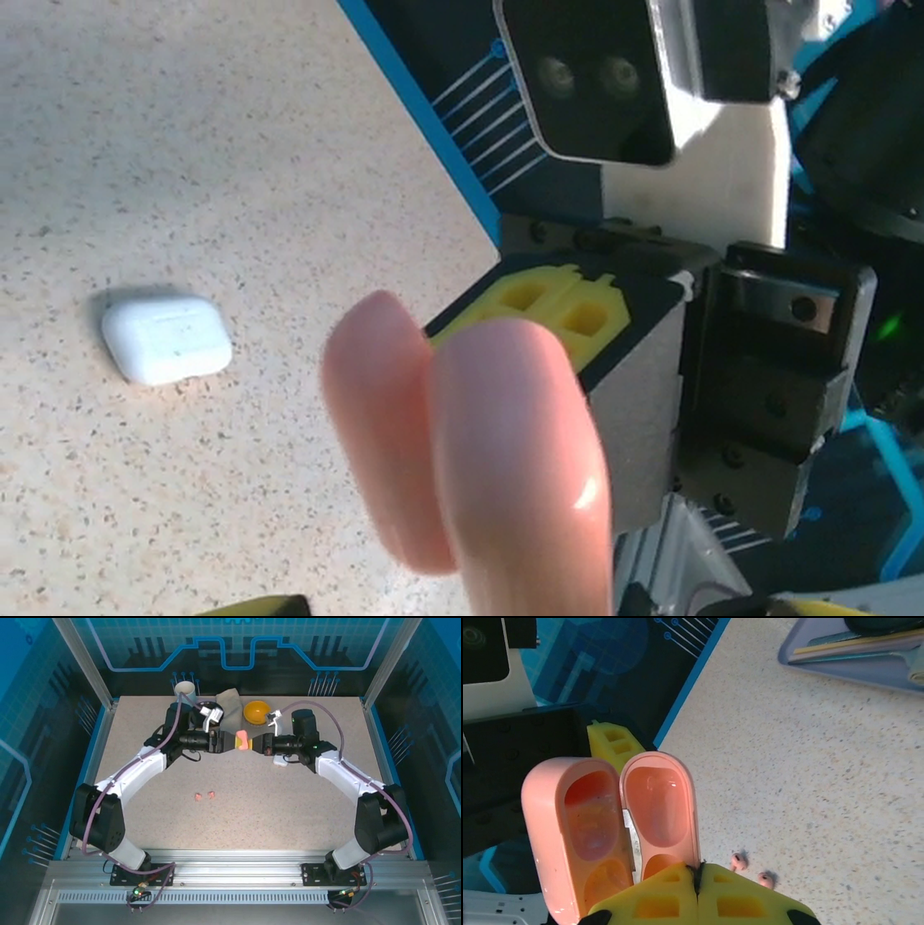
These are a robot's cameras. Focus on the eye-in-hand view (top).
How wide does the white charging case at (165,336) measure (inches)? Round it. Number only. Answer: 2
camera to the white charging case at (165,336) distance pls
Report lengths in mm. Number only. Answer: 317
